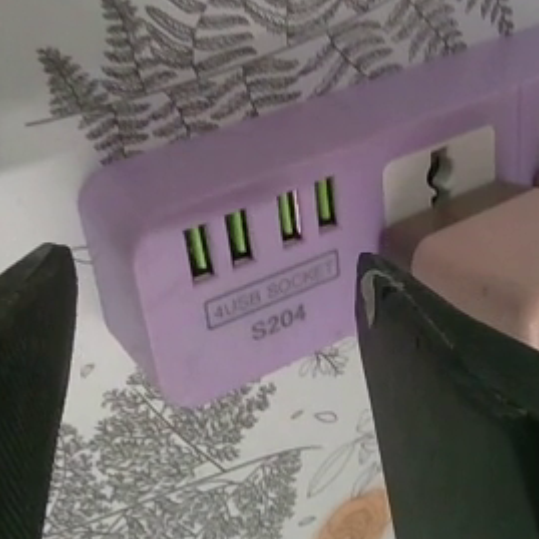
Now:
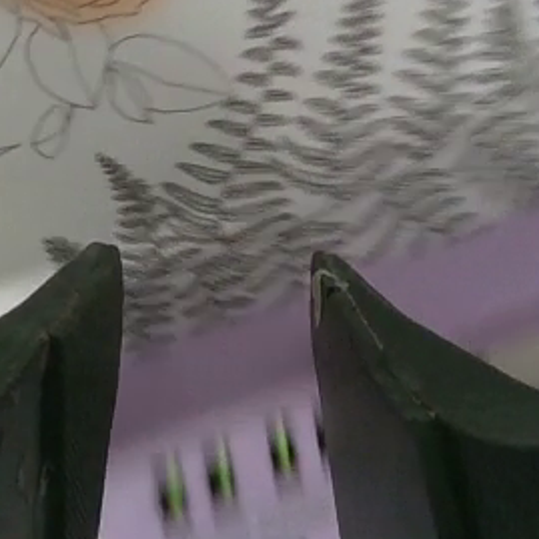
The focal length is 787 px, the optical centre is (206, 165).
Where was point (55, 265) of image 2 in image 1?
[46, 75]
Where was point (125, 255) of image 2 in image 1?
[108, 72]
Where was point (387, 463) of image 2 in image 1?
on the gripper
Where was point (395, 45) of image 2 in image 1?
out of view
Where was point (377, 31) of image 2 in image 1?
out of view
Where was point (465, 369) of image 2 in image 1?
on the gripper
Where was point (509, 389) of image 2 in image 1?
on the gripper
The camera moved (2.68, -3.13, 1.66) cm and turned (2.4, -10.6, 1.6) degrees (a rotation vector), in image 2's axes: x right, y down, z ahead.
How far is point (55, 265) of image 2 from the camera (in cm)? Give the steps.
Match in image 1: (46, 75)
Lens distortion: small
Without the rotation = (46, 75) rotated by (-2.4, 10.6, -1.6) degrees = (192, 112)
Shift in y = 112 - 265 = -153 px
Pixels from centre = 112 - 165 = -53 px
Depth = (focal length × move down - pixels from centre × move ahead) / shift = (787 × (-3.13) - (-53) × 1.66) / (-153) = (-2463.31 - (-87.98)) / (-153) = -2375.33 / (-153) = 15.5 cm
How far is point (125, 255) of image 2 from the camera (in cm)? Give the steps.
Match in image 1: (108, 72)
Lens distortion: small
Without the rotation = (108, 72) rotated by (-2.4, 10.6, -1.6) degrees = (252, 107)
Shift in y = 107 - 255 = -148 px
Pixels from centre = 107 - 165 = -58 px
Depth = (focal length × move down - pixels from centre × move ahead) / shift = (787 × (-3.13) - (-58) × 1.66) / (-148) = (-2463.31 - (-96.28)) / (-148) = -2367.03 / (-148) = 16.0 cm
